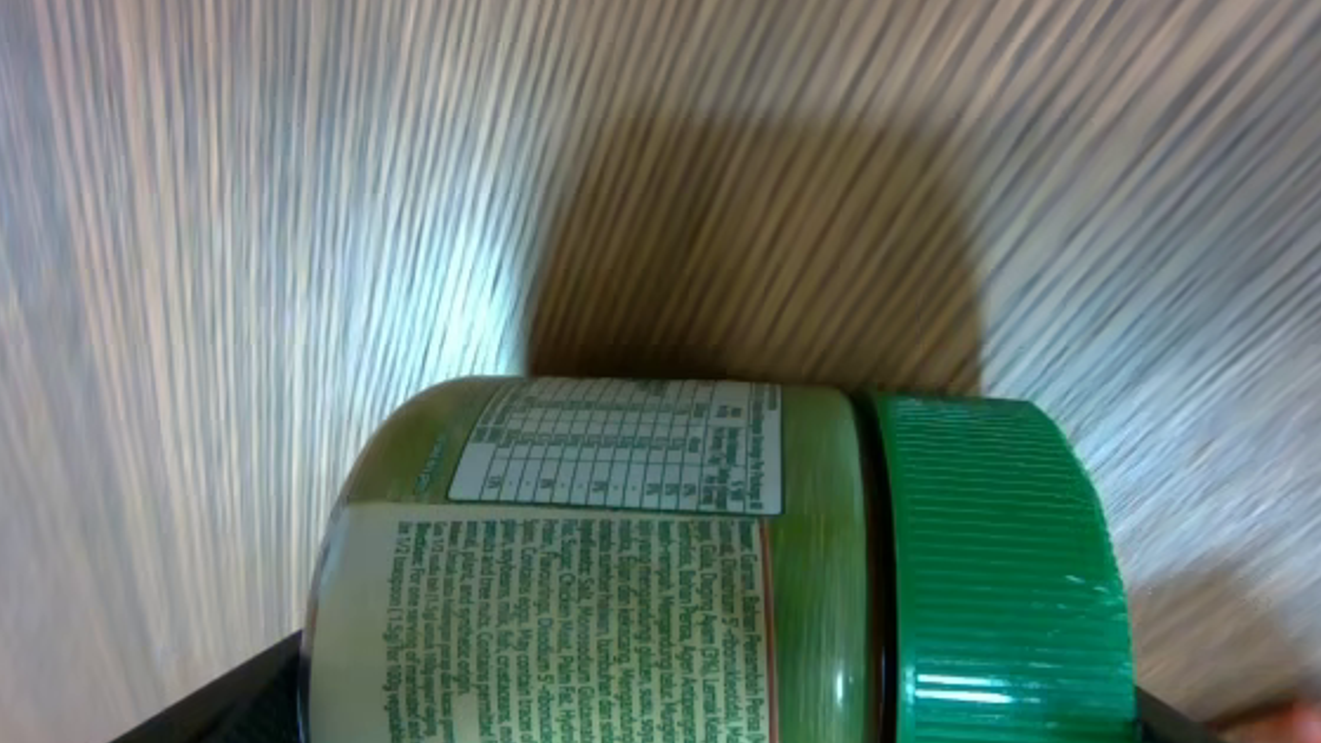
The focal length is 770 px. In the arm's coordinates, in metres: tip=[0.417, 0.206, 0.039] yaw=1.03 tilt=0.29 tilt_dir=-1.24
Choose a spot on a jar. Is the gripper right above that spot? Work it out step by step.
Jar: pixel (697, 595)
Where the gripper would land: (735, 424)
Gap right in the image ≈ 0.003 m
Gap up in the image ≈ 0.024 m (measured in the arm's xy plane; from this camera angle, the point appears below the landing spot)
Image right, in the arm's axes = (cos(yaw), sin(yaw)) = (cos(1.03), sin(1.03)) = (0.515, 0.857)
Image up, in the arm's axes = (-sin(yaw), cos(yaw)) = (-0.857, 0.515)
Move = gap right × image right + gap up × image up = 0.003 × (0.515, 0.857) + 0.024 × (-0.857, 0.515) = (-0.019, 0.015) m
Goal = tip + move = (0.417, 0.206) + (-0.019, 0.015) = (0.398, 0.221) m
Length of the move = √((-0.019)² + 0.015²) = 0.024 m
Lined up (within 0.02 m)? 0.024 ≥ 0.02, so no
